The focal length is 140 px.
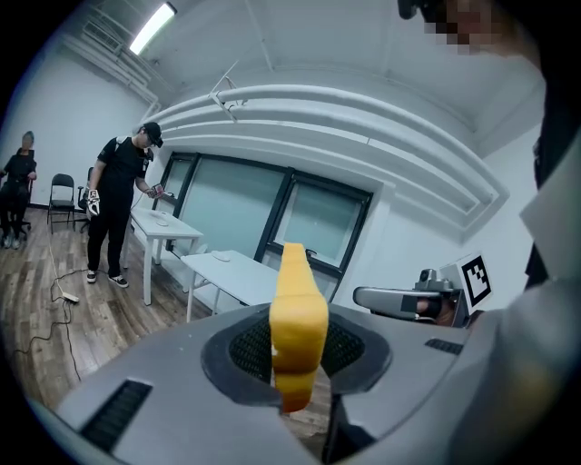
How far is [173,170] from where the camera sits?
6.725 ft

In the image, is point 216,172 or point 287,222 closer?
point 287,222

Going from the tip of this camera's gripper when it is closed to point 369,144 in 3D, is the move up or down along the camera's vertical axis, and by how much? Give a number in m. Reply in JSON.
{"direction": "up", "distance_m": 0.772}

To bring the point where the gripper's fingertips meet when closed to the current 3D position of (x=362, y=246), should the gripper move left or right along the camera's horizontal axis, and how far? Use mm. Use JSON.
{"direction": "right", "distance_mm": 561}

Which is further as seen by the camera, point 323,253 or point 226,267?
point 323,253

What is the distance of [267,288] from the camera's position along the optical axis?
80.7cm

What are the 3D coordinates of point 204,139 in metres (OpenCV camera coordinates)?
(-1.187, -1.279, 1.461)

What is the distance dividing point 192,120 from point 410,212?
2578mm

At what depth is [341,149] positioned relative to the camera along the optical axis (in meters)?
1.10

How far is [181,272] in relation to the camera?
5.076 ft

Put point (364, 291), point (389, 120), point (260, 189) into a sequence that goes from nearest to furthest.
1. point (364, 291)
2. point (389, 120)
3. point (260, 189)

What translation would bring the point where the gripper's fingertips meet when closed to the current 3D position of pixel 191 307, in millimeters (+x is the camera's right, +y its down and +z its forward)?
(-767, 505, 709)

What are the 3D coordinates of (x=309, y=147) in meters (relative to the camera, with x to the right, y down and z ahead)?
(0.160, -0.810, 1.164)

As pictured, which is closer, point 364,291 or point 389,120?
point 364,291

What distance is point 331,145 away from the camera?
112.0 cm

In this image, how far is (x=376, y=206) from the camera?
102.1 centimetres

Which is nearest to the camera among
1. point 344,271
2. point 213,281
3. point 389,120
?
point 213,281

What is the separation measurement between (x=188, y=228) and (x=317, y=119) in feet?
5.35

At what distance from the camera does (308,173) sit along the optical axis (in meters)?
1.41

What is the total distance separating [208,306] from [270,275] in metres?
1.00

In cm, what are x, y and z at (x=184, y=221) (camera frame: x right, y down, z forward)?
(-173.7, -19.7, 188.4)

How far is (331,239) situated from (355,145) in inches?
35.95

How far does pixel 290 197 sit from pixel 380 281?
1218mm

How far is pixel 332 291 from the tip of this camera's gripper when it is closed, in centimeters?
144.3

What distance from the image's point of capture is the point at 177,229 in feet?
3.73

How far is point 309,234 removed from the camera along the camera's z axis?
1.44 m

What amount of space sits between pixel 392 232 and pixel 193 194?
8.572 ft
